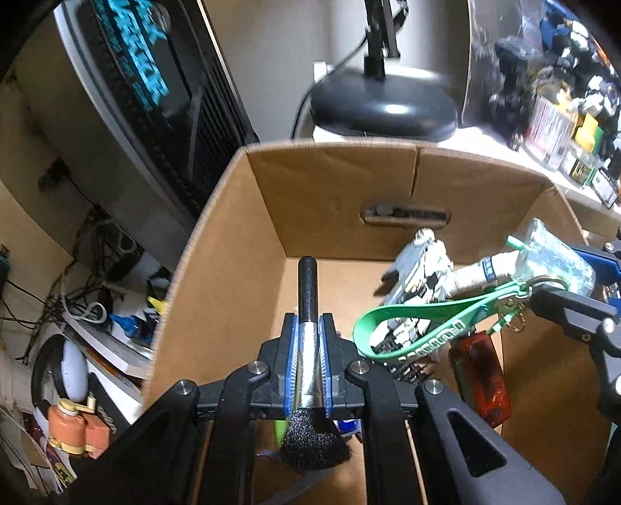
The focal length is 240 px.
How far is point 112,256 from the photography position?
46.2 centimetres

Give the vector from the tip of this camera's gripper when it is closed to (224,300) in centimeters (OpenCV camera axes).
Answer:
(-5.7, -0.8, 2.1)

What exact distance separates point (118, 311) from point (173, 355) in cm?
54.9

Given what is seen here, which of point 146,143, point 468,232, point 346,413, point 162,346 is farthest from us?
point 468,232

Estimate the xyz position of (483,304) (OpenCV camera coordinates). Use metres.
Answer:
(0.078, 0.020, 0.085)

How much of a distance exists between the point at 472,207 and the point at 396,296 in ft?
0.356

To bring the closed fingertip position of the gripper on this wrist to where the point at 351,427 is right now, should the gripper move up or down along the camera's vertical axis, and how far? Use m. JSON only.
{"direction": "down", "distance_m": 0.095}

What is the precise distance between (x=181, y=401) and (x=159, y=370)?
0.043 metres

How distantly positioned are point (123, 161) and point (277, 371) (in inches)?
6.72

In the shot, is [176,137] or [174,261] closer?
[176,137]

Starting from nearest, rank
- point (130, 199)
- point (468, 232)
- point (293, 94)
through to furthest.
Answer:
point (130, 199)
point (468, 232)
point (293, 94)

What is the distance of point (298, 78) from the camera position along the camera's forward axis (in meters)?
0.266

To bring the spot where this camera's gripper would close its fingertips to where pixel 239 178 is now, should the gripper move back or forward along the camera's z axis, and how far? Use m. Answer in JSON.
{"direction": "forward", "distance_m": 0.034}

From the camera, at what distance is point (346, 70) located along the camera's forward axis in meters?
0.198

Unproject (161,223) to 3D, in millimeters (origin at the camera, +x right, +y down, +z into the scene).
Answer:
(-132, -33, 182)

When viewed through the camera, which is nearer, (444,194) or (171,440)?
(171,440)

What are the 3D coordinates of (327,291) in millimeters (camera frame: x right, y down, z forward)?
(19, 33, 261)

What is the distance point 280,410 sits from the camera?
6.5 centimetres

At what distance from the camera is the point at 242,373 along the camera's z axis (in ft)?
0.246

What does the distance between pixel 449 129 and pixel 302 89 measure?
0.220m

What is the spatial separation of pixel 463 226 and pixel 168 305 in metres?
0.244

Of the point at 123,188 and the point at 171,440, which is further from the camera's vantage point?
the point at 123,188

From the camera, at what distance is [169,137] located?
14.8cm

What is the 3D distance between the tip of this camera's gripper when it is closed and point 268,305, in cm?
11.0

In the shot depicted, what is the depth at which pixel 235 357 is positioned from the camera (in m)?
0.163

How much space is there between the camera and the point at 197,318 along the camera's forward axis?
0.399 ft

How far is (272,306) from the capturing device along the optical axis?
246 mm
